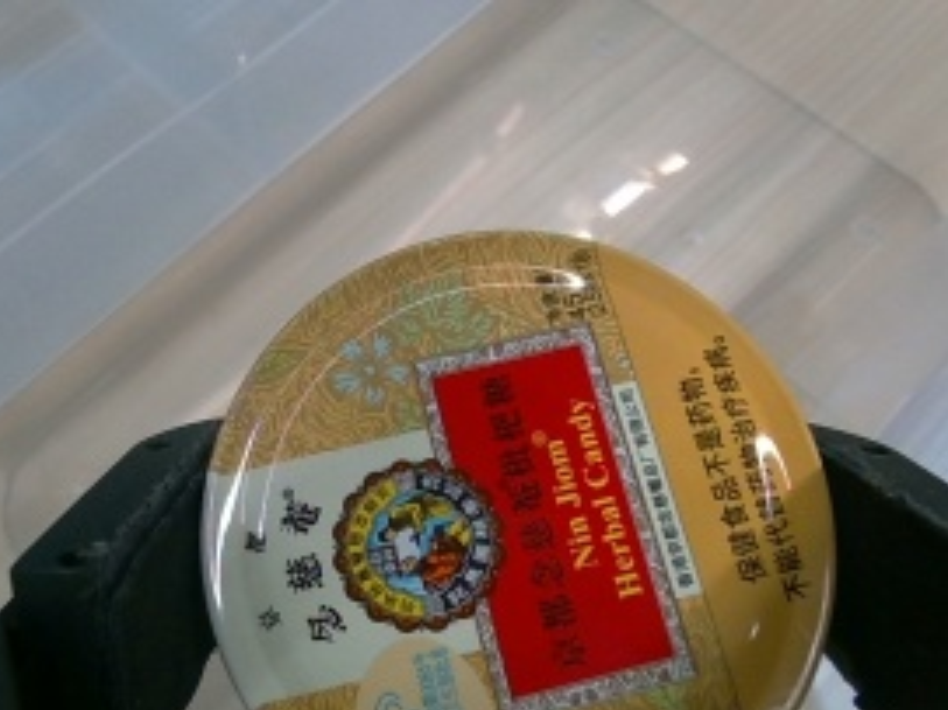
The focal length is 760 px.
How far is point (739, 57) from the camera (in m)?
0.289
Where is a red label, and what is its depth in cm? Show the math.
Location: (575, 603)
Edges: (510, 360), (593, 675)
Apparent size = √((593 − 510)² + (675 − 360)²) = 326 px
Physical size ≈ 3.4 cm
Distance = focal length × physical size / apparent size = 760 × 3.4 / 326 = 7.9 cm
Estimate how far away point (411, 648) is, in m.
0.077
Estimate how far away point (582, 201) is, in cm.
27.1
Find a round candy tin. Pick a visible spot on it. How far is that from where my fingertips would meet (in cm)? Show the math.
Where the fingertips would meet: at (502, 470), depth ≈ 11.4 cm
Round candy tin: at (522, 533), depth ≈ 8.0 cm
Ahead = object depth − fingertip depth = 8.0 − 11.4 = -3.4 cm
Right of the fingertips ≈ -0.1 cm
Down from the fingertips ≈ 0.4 cm
Distance = √(ahead² + right² + down²) = √((-3.4)² + (-0.1)² + 0.4²) = 3.4 cm
